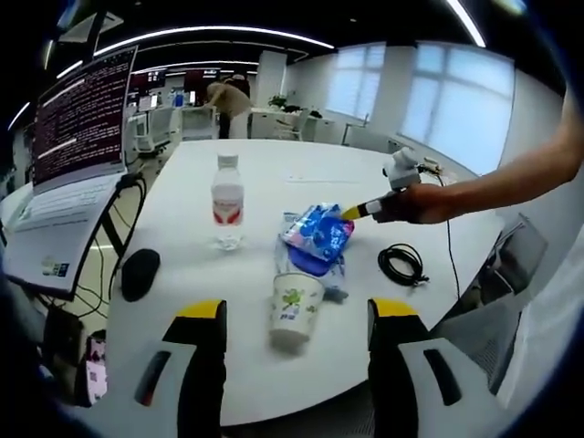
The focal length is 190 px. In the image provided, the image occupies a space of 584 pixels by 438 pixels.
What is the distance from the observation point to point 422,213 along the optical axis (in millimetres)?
285

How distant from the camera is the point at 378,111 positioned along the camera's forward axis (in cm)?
285.8

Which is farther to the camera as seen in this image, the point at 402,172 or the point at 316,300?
the point at 402,172

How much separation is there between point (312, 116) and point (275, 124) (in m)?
0.72

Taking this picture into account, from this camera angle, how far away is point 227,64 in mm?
4222

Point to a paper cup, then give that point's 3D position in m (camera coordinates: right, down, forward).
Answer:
(295, 310), at (-0.003, 0.108, 0.206)

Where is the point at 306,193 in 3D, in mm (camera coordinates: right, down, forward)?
(25, -71, 575)

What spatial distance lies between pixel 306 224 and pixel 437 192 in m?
0.25

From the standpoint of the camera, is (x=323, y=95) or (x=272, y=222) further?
(x=323, y=95)

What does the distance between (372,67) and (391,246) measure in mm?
3951

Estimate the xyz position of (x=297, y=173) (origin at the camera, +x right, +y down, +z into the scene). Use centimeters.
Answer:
(0.0, -16.2, 70.0)

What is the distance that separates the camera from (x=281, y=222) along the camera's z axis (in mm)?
432

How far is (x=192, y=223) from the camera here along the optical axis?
14.79 inches

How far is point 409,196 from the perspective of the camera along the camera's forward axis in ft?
0.97

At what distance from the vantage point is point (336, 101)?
3807mm

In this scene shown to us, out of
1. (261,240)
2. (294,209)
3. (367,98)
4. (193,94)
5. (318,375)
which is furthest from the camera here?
(367,98)

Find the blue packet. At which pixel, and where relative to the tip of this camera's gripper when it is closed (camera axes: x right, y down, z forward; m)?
(317, 235), offset (0.038, -0.017, 0.232)

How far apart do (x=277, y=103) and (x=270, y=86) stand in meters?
2.73

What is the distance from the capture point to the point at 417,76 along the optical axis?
6.399ft
